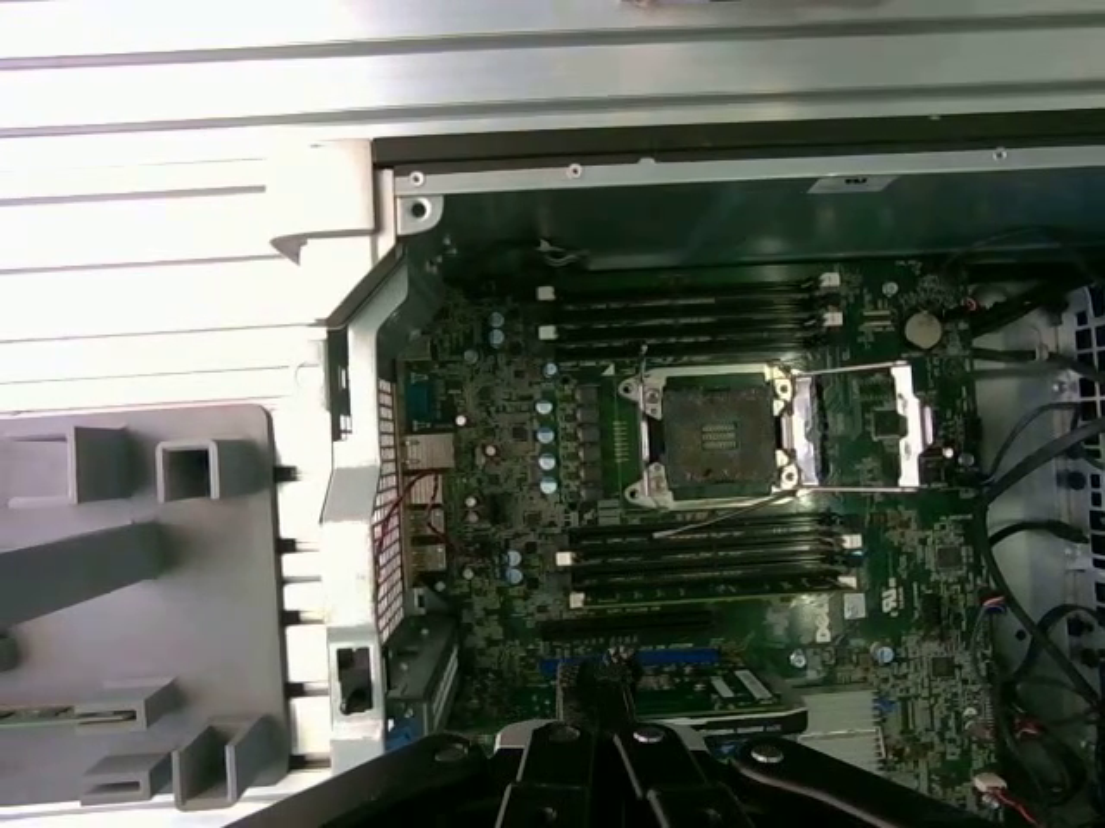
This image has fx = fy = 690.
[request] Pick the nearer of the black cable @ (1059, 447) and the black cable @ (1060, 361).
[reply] the black cable @ (1059, 447)
